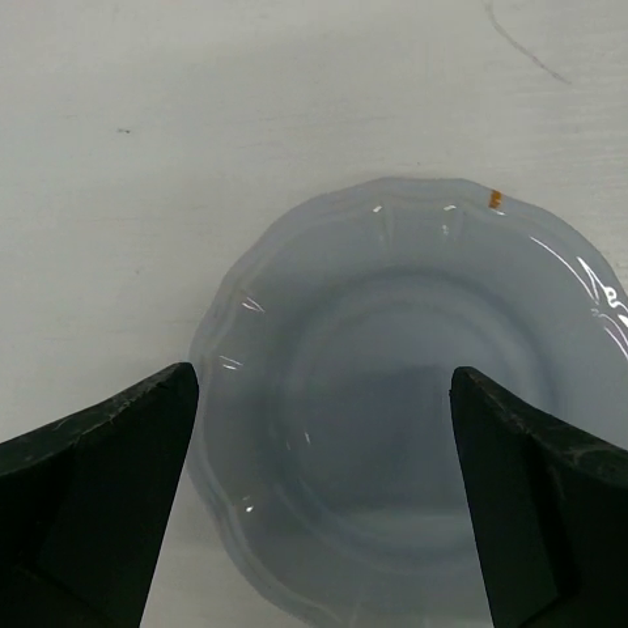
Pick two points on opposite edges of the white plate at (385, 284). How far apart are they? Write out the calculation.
True size ≈ 16.6 cm
Opposite edges: (236, 561), (578, 233)
Size in the image = √((578 − 236)² + (561 − 233)²) = 474 px
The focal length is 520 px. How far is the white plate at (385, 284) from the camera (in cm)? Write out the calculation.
Distance from the camera = focal length × true size / size in the image = 520 × 16.6 / 474 = 18.2 cm
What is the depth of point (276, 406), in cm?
18.7
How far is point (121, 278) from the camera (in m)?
0.203
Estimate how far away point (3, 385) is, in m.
0.214
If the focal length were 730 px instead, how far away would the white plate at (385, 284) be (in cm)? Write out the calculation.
Distance from the camera = focal length × true size / size in the image = 730 × 16.6 / 474 = 25.6 cm
